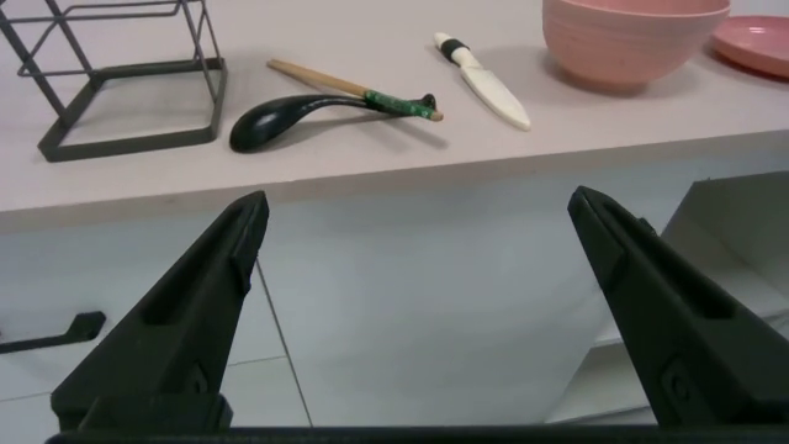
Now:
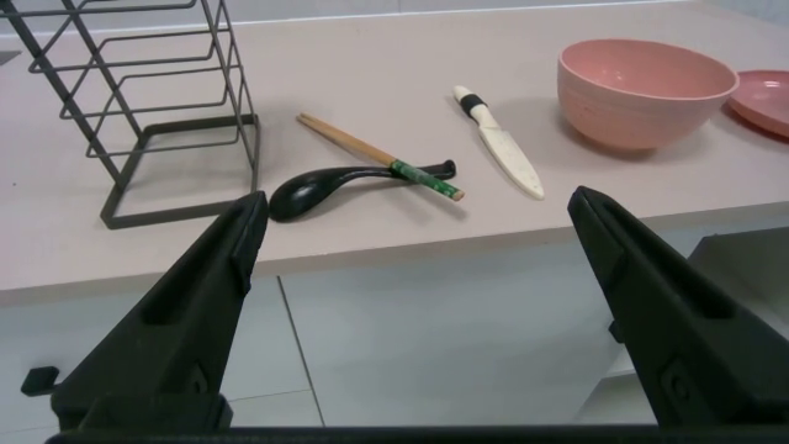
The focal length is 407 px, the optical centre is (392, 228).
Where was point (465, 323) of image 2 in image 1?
[449, 275]
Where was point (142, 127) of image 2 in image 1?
[95, 68]
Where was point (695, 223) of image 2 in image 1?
[691, 155]
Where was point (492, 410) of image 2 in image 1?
[480, 380]
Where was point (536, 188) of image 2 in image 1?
[522, 118]
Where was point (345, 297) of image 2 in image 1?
[317, 240]
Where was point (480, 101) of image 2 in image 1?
[461, 45]
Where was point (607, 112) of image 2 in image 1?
[595, 39]
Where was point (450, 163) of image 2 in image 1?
[430, 97]
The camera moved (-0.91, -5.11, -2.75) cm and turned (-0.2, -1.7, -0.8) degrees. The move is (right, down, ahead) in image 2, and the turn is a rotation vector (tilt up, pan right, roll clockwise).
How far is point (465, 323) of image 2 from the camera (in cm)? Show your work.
In image 1: (449, 275)
Lens distortion: small
With the camera's turn undone = (449, 275) rotated by (0.2, 1.7, 0.8) degrees = (461, 275)
Disparity in y = 275 - 323 = -48 px
Pixels from centre = 275 - 228 = 47 px
Depth = (focal length * move down - pixels from centre * move ahead) / disparity = (407 * (-5.11) - 47 * (-2.75)) / (-48) = (-2079.77 - (-129.25)) / (-48) = -1950.52 / (-48) = 40.6 cm
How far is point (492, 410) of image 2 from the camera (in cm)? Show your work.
In image 1: (480, 380)
Lens distortion: small
With the camera's turn undone = (480, 380) rotated by (0.2, 1.7, 0.8) degrees = (490, 381)
Disparity in y = 381 - 410 = -29 px
Pixels from centre = 381 - 228 = 153 px
Depth = (focal length * move down - pixels from centre * move ahead) / disparity = (407 * (-5.11) - 153 * (-2.75)) / (-29) = (-2079.77 - (-420.75)) / (-29) = -1659.02 / (-29) = 57.2 cm
